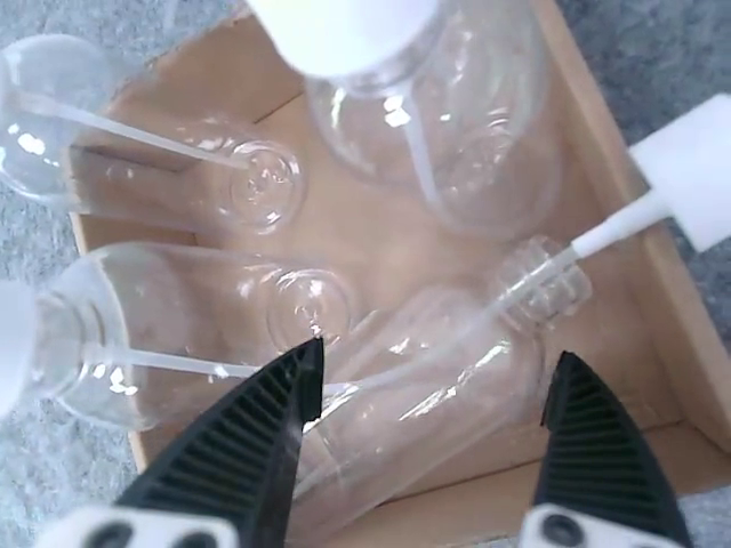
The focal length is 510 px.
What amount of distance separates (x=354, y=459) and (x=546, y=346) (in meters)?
0.078

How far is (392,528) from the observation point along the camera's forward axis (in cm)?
16.0

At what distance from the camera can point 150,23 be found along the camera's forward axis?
247mm

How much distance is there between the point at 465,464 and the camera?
6.67 inches

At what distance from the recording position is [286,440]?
0.101 m

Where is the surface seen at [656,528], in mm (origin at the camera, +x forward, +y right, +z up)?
(77, 42, -38)

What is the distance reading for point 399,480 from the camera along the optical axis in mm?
179

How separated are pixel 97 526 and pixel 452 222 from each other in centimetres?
13.3

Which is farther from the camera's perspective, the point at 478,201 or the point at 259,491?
the point at 478,201

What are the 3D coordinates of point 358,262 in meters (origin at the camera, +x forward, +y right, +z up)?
(0.191, -0.006, 0.005)

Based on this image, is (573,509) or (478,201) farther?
(478,201)

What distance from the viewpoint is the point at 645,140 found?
3.98 inches

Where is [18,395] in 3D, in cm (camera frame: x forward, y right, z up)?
(8.8, -6.1, -2.1)

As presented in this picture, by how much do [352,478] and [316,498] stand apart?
1.7 centimetres

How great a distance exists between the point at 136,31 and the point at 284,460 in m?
0.237

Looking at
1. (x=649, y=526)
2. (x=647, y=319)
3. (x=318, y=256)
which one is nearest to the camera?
(x=649, y=526)

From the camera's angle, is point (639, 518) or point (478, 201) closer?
point (639, 518)

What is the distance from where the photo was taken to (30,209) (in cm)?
29.2

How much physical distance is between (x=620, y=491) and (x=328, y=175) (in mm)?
148

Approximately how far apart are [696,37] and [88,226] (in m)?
0.199

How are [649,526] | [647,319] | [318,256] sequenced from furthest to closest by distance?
[318,256] → [647,319] → [649,526]

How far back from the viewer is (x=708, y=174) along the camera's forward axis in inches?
3.64

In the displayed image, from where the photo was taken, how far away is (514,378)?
161 millimetres
